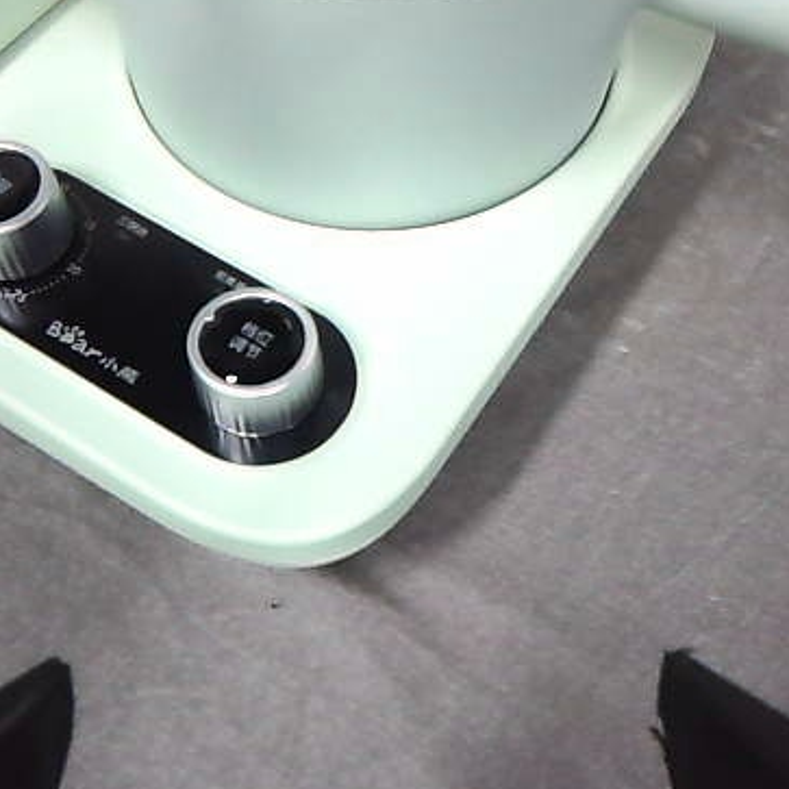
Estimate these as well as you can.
the depth at the small steamer at (368, 88)? (Unit: centimeters) Tell me briefly.
=> From where the picture was taken, the small steamer at (368, 88) is about 23.6cm away.
